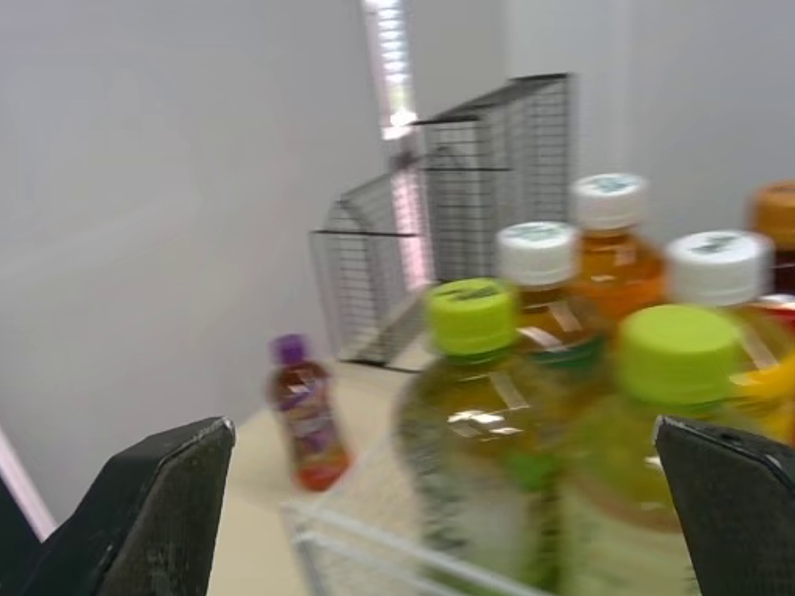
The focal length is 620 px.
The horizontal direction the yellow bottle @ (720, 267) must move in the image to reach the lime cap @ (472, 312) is left.
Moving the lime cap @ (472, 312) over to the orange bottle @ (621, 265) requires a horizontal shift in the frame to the right.
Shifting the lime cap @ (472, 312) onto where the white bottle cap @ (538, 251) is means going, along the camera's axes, 3.0 cm right, 2.8 cm up and 4.2 cm forward.
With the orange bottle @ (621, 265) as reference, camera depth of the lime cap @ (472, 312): closer.
